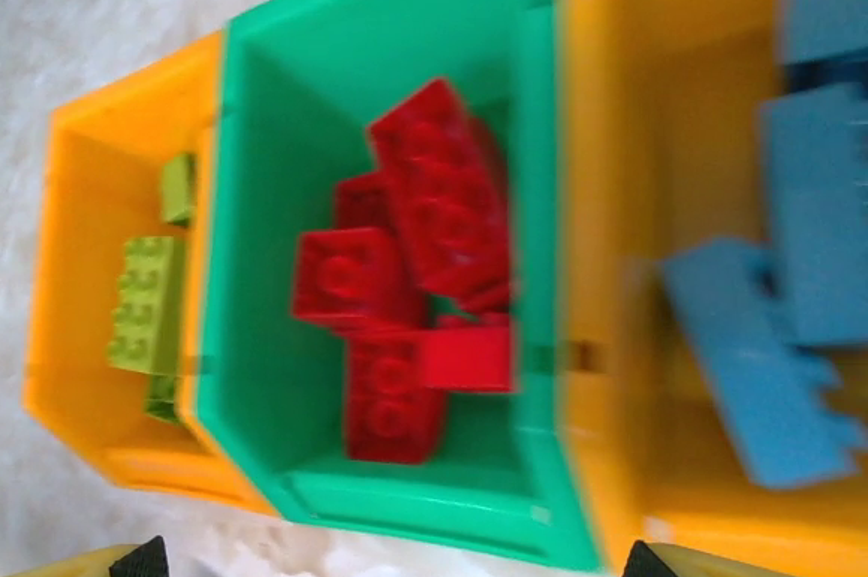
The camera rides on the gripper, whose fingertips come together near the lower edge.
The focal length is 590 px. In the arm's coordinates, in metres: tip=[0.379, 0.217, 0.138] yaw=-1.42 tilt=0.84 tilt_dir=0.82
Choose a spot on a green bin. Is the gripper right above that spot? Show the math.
Green bin: pixel (268, 168)
Where the gripper would land: (552, 525)
Offset right in the picture ≈ -0.089 m
Offset up in the picture ≈ 0.120 m
Picture right, in the arm's axes = (cos(yaw), sin(yaw)) = (cos(-1.42), sin(-1.42)) = (0.150, -0.989)
Picture up, in the arm's axes = (-sin(yaw), cos(yaw)) = (0.989, 0.150)
Move = offset right × picture right + offset up × picture up = -0.089 × (0.150, -0.989) + 0.120 × (0.989, 0.150) = (0.105, 0.106) m
Goal = tip + move = (0.379, 0.217) + (0.105, 0.106) = (0.484, 0.323) m
Length of the move = √(0.105² + 0.106²) = 0.149 m
Lined up (within 0.02 m)? 0.149 ≥ 0.02, so no
